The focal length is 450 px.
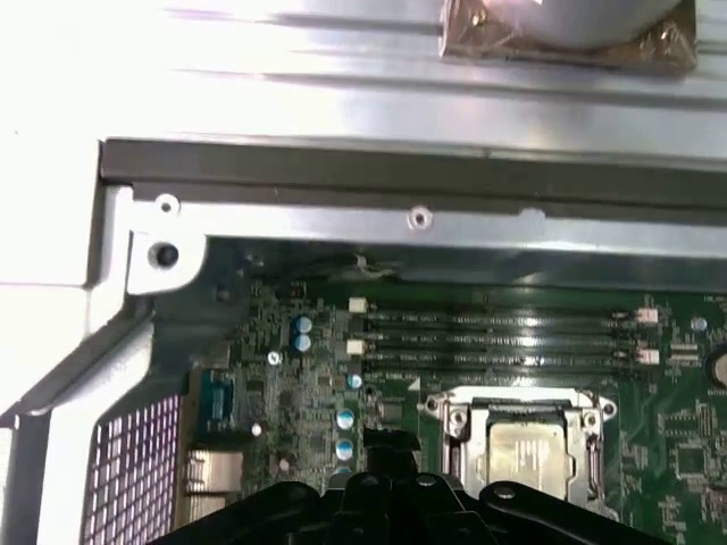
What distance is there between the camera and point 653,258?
100mm

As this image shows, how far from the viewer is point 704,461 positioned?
0.787 feet

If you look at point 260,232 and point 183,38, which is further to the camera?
point 183,38

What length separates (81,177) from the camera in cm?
8.8

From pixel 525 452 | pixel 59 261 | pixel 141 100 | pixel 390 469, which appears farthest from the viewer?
pixel 141 100

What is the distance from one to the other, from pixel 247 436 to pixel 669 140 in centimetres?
30.5

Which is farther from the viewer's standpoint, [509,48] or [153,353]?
[509,48]

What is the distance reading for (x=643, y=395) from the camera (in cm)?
24.2

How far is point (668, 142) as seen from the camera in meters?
0.278

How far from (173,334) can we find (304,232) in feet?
0.192

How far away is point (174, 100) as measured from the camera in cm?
26.5

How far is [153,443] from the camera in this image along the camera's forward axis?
0.171 metres

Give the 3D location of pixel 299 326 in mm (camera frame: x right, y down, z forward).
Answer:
(-32, 24, 231)

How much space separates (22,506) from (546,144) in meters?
0.292

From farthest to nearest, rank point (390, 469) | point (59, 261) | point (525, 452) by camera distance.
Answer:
point (525, 452) → point (390, 469) → point (59, 261)

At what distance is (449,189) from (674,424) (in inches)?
9.22

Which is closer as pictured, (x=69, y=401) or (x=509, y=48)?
(x=69, y=401)

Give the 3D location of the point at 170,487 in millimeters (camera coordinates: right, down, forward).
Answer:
(-81, 89, 190)

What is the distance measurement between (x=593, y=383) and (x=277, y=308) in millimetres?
174

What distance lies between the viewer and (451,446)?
0.231m

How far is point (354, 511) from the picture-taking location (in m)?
0.100

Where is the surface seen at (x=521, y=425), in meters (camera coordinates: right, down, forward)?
(0.082, 0.075, 0.230)

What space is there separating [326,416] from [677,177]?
0.620 feet
